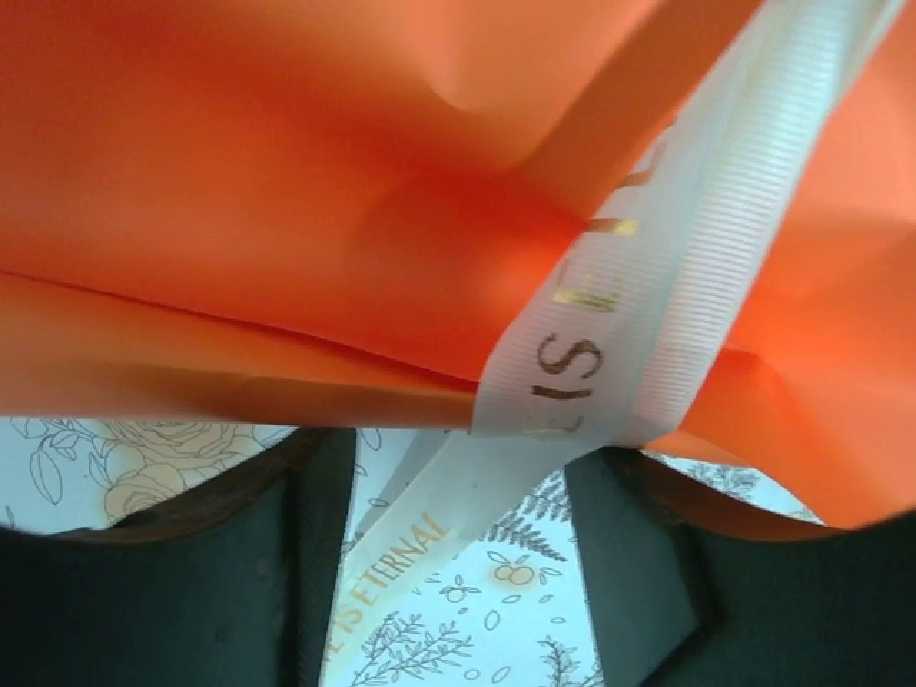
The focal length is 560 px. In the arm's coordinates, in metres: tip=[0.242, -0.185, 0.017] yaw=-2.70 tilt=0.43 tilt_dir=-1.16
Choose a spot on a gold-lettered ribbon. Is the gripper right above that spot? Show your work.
Gold-lettered ribbon: pixel (630, 315)
Spot straight below the gripper: (457, 415)
Gap right in the image ≈ 0.029 m
Gap up in the image ≈ 0.044 m
Image right, in the arm's axes = (cos(yaw), sin(yaw)) = (cos(-2.70), sin(-2.70)) = (-0.904, -0.427)
Image up, in the arm's axes = (-sin(yaw), cos(yaw)) = (0.427, -0.904)
Move = gap right × image right + gap up × image up = 0.029 × (-0.904, -0.427) + 0.044 × (0.427, -0.904) = (-0.007, -0.052) m
Goal = tip + move = (0.242, -0.185) + (-0.007, -0.052) = (0.235, -0.237) m
Distance to move = √((-0.007)² + (-0.052)²) = 0.052 m
Lined up (within 0.02 m)? 0.052 ≥ 0.02, so no
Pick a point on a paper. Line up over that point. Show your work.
Paper: pixel (258, 186)
Spot straight below the gripper: (457, 415)
Gap right in the image ≈ -0.045 m
Gap up in the image ≈ 0.060 m
Image right, in the arm's axes = (cos(yaw), sin(yaw)) = (cos(-2.70), sin(-2.70)) = (-0.904, -0.427)
Image up, in the arm's axes = (-sin(yaw), cos(yaw)) = (0.427, -0.904)
Move = gap right × image right + gap up × image up = -0.045 × (-0.904, -0.427) + 0.060 × (0.427, -0.904) = (0.066, -0.035) m
Goal = tip + move = (0.242, -0.185) + (0.066, -0.035) = (0.308, -0.220) m
Distance to move = √(0.066² + (-0.035)²) = 0.075 m
Lined up already (within 0.02 m)? 0.075 ≥ 0.02, so no
